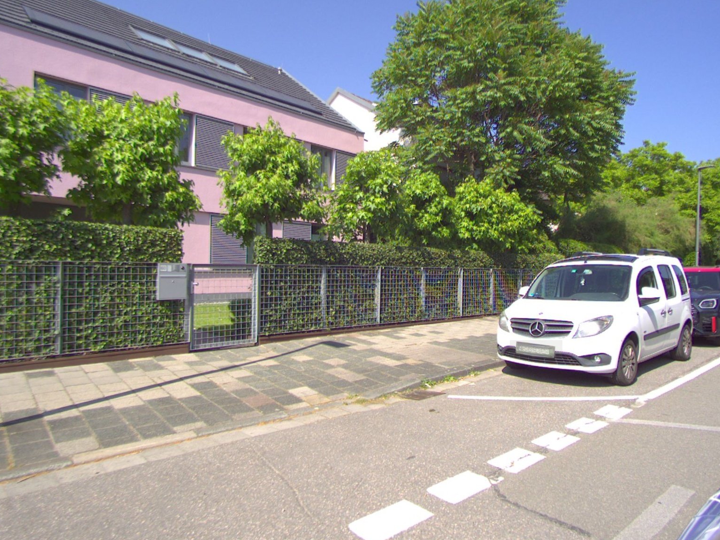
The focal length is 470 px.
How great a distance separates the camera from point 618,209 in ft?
68.3

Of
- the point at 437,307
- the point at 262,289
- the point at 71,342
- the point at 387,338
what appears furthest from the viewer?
the point at 437,307

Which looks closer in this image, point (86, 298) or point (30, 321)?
point (30, 321)

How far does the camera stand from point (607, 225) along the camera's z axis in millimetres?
20520

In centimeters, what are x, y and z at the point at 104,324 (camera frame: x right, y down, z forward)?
(-362, 75, 652)

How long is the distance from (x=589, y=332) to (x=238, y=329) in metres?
5.86

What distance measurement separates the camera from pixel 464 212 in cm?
1268

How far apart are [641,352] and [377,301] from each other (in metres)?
5.03

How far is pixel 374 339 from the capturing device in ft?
29.1

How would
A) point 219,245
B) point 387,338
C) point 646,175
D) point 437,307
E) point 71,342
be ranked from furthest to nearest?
point 646,175 → point 219,245 → point 437,307 → point 387,338 → point 71,342

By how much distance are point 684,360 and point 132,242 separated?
9.04m

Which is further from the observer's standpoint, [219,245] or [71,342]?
[219,245]

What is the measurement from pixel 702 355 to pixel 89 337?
394 inches

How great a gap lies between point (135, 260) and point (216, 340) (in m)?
2.23

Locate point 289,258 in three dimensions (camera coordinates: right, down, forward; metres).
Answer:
(-1.31, -0.20, 8.62)

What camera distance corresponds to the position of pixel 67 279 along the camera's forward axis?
623cm

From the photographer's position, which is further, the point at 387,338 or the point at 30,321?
the point at 387,338

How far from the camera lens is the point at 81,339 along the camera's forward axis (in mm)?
6348

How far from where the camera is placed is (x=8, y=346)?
5.84 metres

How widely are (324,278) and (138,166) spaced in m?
3.83

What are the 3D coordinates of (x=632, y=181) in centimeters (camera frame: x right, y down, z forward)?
(1872, -583, 3234)

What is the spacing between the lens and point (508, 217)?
1363cm

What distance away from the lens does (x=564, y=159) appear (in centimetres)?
1485
